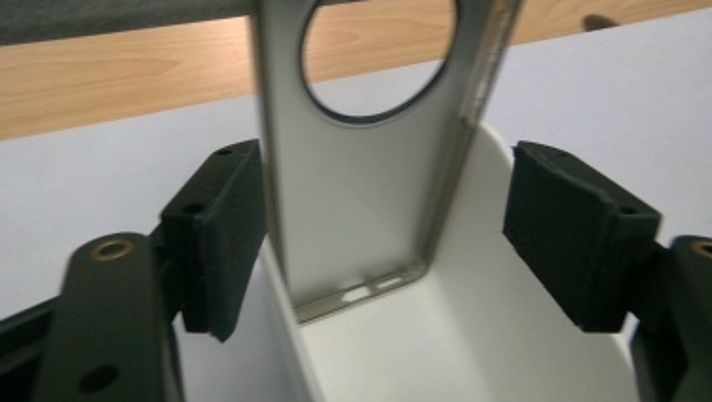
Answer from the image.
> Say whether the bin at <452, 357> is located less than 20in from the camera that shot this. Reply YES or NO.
YES
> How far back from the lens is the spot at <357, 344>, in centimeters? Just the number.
19.9
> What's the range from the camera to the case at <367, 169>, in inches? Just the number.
6.2
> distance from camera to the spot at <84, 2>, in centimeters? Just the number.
119.1
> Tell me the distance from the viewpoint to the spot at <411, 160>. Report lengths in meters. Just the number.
0.163
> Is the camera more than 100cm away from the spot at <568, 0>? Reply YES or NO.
NO
